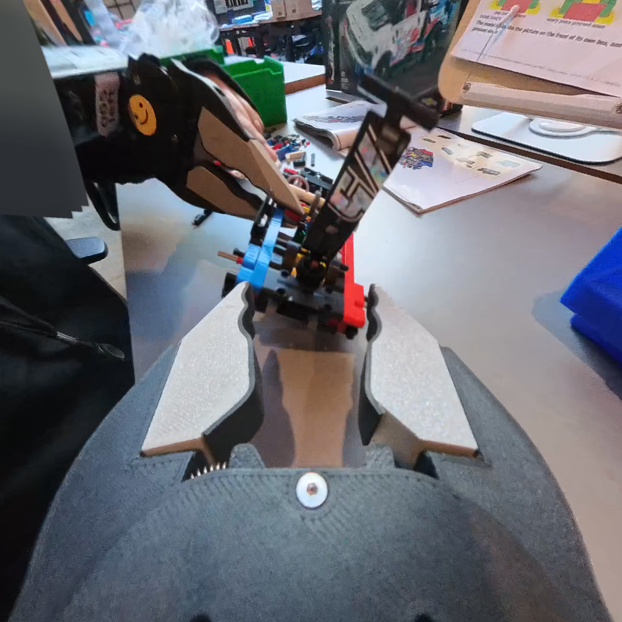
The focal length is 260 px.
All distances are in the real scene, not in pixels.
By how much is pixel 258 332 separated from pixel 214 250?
15.5 cm

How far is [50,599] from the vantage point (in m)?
0.040

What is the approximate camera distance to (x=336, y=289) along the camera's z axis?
0.573ft

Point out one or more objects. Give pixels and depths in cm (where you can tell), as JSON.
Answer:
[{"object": "model", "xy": [303, 279], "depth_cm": 17.0}, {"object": "blue beam", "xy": [265, 256], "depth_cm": 17.4}, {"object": "red beam", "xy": [351, 286], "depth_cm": 18.2}, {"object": "open instruction booklet", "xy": [454, 168], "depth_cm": 39.0}, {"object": "green bin", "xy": [259, 84], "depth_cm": 57.2}, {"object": "raised black panel", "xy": [363, 175]}]

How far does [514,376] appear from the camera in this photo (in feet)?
0.620

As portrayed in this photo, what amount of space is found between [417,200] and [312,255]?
0.853 ft

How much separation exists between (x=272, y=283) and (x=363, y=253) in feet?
0.546

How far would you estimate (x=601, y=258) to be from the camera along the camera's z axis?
165 mm

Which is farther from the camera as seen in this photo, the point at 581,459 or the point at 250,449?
the point at 581,459

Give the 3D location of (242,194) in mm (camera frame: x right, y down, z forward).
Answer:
(-58, -98, 220)

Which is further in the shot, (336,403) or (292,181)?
(292,181)

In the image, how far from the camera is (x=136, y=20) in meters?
0.658

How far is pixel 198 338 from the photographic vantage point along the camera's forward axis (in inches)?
3.69

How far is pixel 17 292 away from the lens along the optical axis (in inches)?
8.00

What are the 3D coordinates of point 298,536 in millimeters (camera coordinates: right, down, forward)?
(-2, 38, 44)

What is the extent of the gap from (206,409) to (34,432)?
0.195 metres

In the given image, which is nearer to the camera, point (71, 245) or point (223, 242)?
point (223, 242)

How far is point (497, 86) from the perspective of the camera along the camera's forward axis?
364 mm
